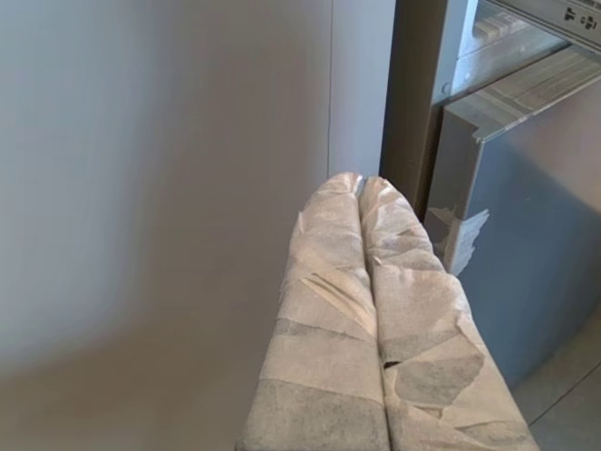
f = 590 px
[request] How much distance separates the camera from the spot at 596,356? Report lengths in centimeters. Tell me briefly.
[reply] The spot at 596,356 lies at roughly 121.9 cm from the camera.
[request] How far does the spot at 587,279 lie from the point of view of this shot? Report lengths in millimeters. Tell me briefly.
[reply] Seen from the camera, the spot at 587,279 lies at a depth of 1013 mm.
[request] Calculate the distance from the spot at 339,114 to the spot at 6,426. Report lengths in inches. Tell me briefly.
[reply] The distance from the spot at 339,114 to the spot at 6,426 is 15.1 in.
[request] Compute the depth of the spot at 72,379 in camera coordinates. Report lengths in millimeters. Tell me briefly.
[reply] Along the camera's viewing axis, the spot at 72,379 is 482 mm out.
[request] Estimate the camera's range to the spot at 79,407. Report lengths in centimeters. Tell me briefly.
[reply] From the lens, the spot at 79,407 is about 50.9 cm away.
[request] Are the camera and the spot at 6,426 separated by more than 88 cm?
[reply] No
